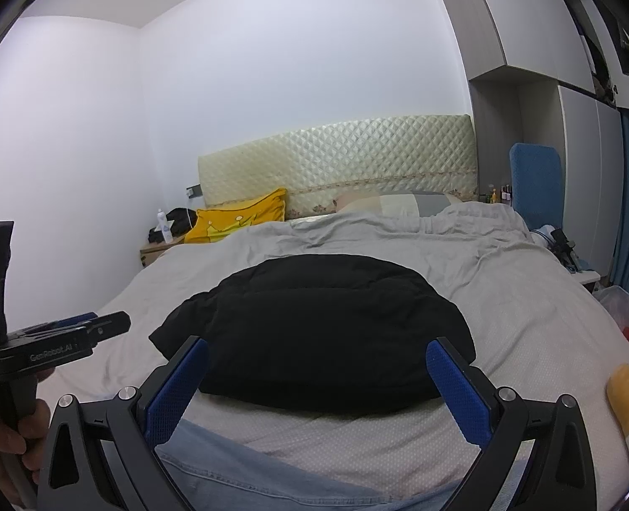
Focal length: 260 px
Q1. Is the point at (333, 158) further back in the scene than the point at (468, 293)? (Y/N)
A1. Y

Q2. Let me check the distance from the point at (222, 191) to the point at (272, 79). Report lengths in cm. Number only.
A2. 80

Q3. Camera-to-point at (269, 244) range in cm? Number only.
A3. 98

Q4. I need the actual distance from the point at (468, 293) to the point at (333, 158), not the on-screen one. Report lengths in cm. Number only.
A4. 109

Q5. Estimate the distance between the camera and the point at (367, 58). Report lengths in cm. Number only.
A5. 116

